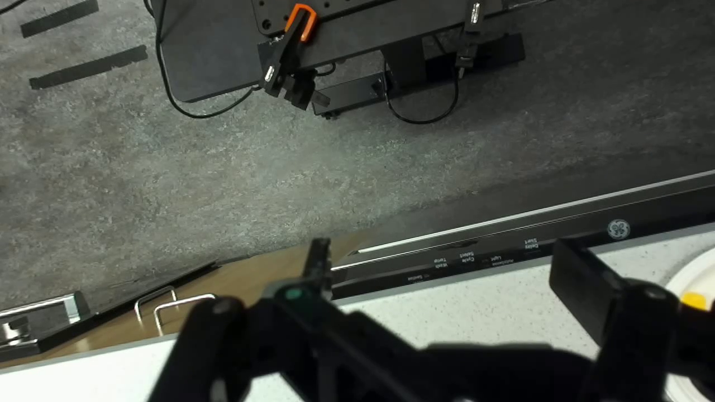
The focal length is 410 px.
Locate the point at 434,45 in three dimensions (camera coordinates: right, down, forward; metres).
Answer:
(0.221, -0.460, 1.206)

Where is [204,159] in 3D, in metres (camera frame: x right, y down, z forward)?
(-0.559, -0.150, 1.478)

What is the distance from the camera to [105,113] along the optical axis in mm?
1553

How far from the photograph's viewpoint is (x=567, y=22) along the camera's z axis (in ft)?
3.945

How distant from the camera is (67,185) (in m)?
1.620

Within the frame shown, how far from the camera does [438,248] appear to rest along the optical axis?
20.14 inches

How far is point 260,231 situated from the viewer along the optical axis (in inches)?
57.34

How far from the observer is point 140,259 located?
157.2cm

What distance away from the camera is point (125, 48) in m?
1.510

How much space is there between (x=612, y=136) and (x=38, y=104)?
205.9 cm

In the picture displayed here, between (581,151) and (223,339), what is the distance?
4.426 feet

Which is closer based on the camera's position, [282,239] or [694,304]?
[694,304]

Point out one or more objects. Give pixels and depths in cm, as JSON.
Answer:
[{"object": "round logo", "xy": [619, 229], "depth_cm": 44.1}, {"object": "dishwasher panel", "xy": [475, 259], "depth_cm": 46.7}]

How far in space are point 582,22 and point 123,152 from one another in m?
1.614

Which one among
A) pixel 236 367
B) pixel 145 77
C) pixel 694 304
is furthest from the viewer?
pixel 145 77

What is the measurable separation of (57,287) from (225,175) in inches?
35.36

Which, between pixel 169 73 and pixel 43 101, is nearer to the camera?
pixel 169 73

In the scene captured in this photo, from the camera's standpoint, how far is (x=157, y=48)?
540 mm
